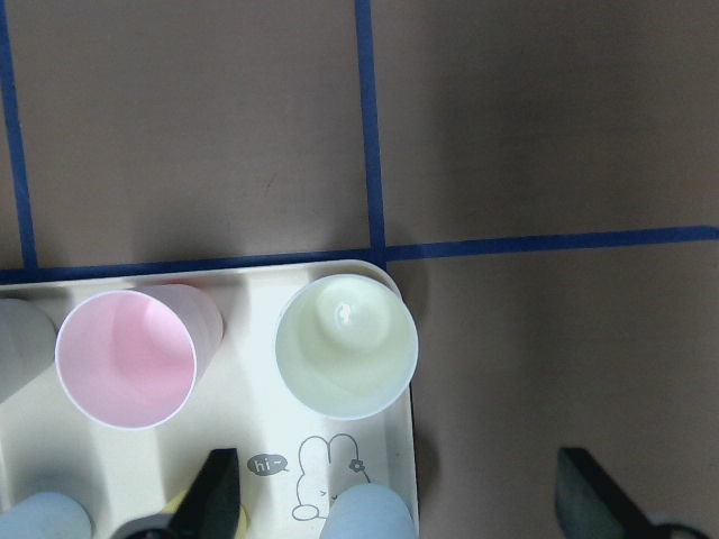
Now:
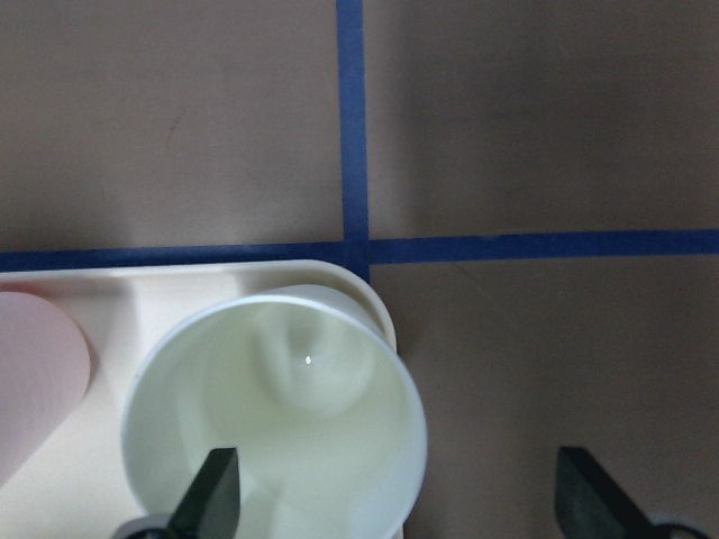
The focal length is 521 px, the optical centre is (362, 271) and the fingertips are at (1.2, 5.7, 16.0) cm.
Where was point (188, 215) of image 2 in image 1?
[278, 235]
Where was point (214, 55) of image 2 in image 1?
[291, 143]
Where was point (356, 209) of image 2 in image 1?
[377, 228]
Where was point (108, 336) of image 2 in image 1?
[232, 309]
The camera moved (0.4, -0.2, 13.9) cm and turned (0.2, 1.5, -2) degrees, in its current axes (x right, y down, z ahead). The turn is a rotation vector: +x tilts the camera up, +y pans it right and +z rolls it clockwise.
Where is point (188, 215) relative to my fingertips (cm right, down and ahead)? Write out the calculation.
Match in image 1: (278, 235)
Lens distortion: small
With the camera's turn undone = (278, 235) rotated by (-0.2, -1.5, 2) degrees = (265, 234)
Parallax in x = 265 - 188 = 77 px
Pixels from centre = 265 - 362 = -97 px
Depth = (focal length * move right - pixels from centre * move ahead) / parallax = (521 * 0.4 - (-97) * 13.9) / 77 = (208.4 - (-1348.3)) / 77 = 1556.7 / 77 = 20.2 cm
Right of the camera = (x - centre x) * depth / focal length = (188 - 362) * 20.2 / 521 = -6.7 cm
Down from the camera = (y - centre y) * depth / focal length = (215 - 271) * 20.2 / 521 = -2.2 cm
Offset = (right, down, depth) - fingertips = (-6.7, -2.2, 20.2) - (1.2, 5.7, 16.0) = (-7.9, -7.9, 4.2) cm
If I closed now, would that point be between the fingertips? no
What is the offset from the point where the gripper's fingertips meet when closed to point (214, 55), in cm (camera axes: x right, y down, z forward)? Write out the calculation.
Match in image 1: (291, 143)
Lens distortion: small
With the camera's turn undone = (291, 143) rotated by (-0.2, -1.5, 2) degrees = (282, 142)
Parallax in y = 142 - 55 = 87 px
Pixels from centre = 142 - 271 = -129 px
Depth = (focal length * move down - pixels from centre * move ahead) / parallax = (521 * (-0.2) - (-129) * 13.9) / 87 = (-104.2 - (-1793.1)) / 87 = 1688.9 / 87 = 19.4 cm
Right of the camera = (x - centre x) * depth / focal length = (214 - 362) * 19.4 / 521 = -5.5 cm
Down from the camera = (y - centre y) * depth / focal length = (55 - 271) * 19.4 / 521 = -8.0 cm
Offset = (right, down, depth) - fingertips = (-5.5, -8.0, 19.4) - (1.2, 5.7, 16.0) = (-6.7, -13.7, 3.4) cm
If I closed now, would that point be between the fingertips? no
